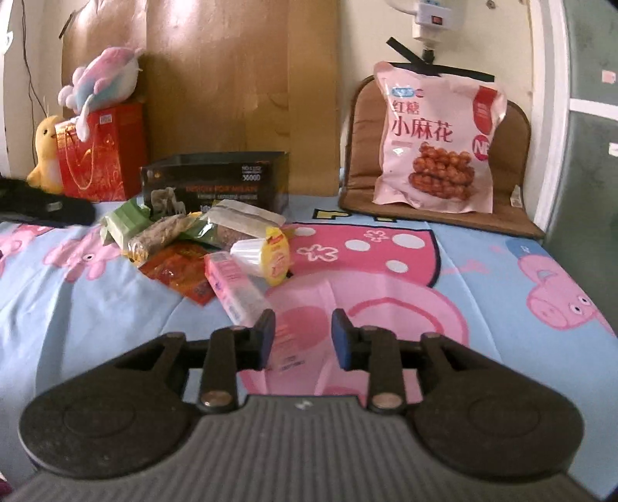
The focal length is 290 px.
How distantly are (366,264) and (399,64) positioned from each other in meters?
0.384

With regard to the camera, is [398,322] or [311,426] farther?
[398,322]

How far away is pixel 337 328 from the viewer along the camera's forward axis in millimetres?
112

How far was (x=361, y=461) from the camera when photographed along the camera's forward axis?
0.039m

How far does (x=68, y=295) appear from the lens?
218mm

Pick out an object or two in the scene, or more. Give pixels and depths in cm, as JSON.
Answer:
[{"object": "pink box", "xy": [236, 288], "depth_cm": 21.3}]

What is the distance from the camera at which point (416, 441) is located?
1.66 inches

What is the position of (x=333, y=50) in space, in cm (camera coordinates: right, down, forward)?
(5.3, -33.8, 40.5)

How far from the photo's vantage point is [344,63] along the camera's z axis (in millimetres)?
431

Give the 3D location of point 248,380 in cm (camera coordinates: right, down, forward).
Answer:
(-3.3, 8.1, 16.1)

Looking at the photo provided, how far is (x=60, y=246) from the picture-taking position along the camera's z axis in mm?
307

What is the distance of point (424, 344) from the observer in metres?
0.081

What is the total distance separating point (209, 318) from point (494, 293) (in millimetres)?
257

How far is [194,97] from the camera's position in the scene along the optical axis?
0.488 meters

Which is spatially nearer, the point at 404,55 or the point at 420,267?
the point at 420,267

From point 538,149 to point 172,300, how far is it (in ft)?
2.100

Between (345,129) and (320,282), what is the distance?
1.151 feet

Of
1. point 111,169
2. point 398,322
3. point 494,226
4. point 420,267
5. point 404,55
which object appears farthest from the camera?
point 111,169
